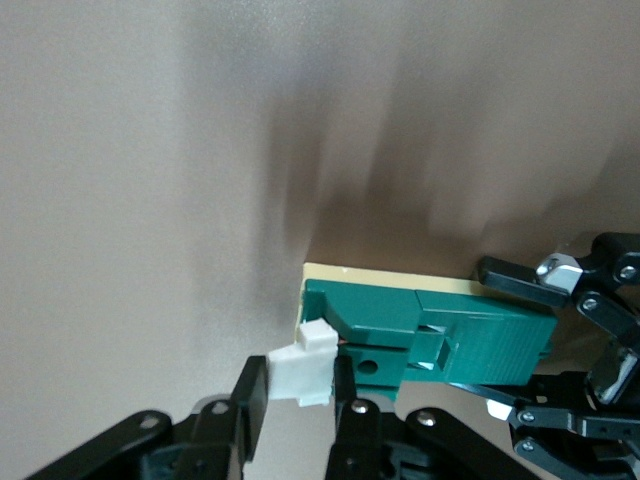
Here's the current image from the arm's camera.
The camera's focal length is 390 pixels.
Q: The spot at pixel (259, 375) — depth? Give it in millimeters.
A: 146
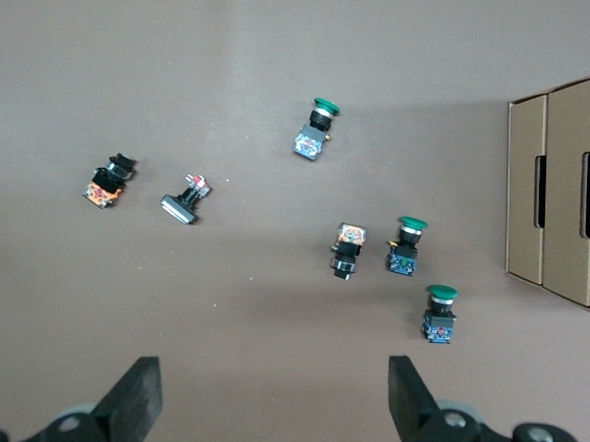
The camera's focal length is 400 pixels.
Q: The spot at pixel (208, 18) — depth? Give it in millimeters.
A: 537
